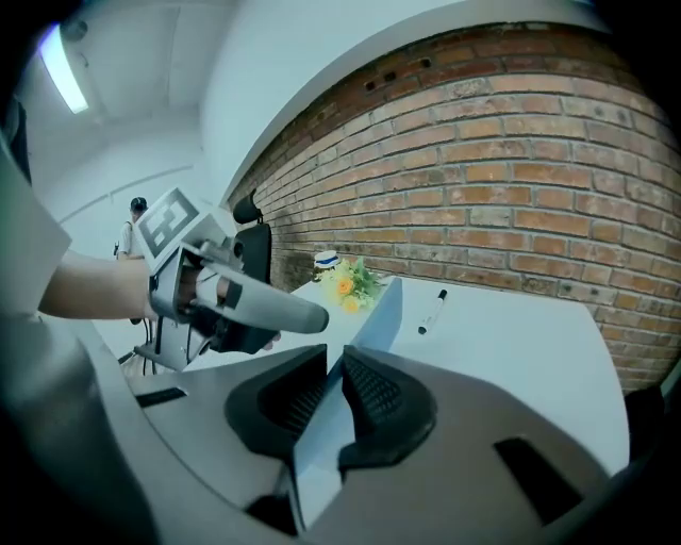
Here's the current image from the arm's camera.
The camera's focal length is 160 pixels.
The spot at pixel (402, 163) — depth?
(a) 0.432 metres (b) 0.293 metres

(a)

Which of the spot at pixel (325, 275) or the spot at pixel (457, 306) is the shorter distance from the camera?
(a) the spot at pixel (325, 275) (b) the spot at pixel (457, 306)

(b)

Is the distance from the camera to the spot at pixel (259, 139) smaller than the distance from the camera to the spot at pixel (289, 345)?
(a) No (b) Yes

(a)

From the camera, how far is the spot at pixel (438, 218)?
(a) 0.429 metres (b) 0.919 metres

(a)

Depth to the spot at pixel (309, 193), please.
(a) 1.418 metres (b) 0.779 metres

(b)

